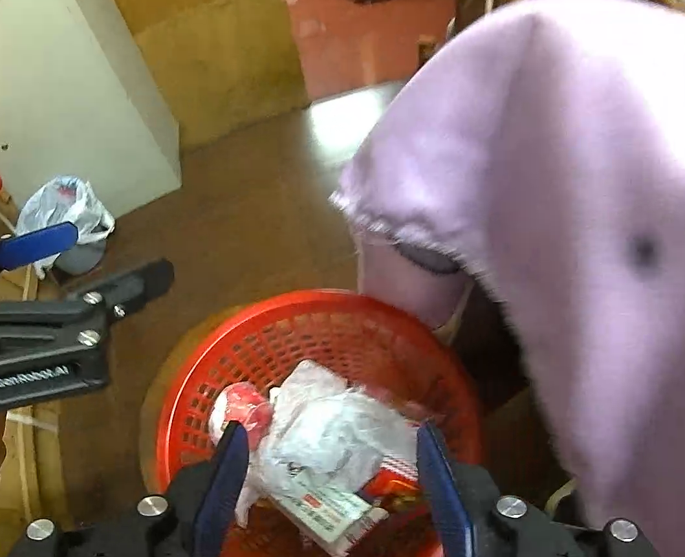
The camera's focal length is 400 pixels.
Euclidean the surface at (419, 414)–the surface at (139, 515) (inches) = 9.3
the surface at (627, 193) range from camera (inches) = 3.3
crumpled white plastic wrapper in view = Yes.
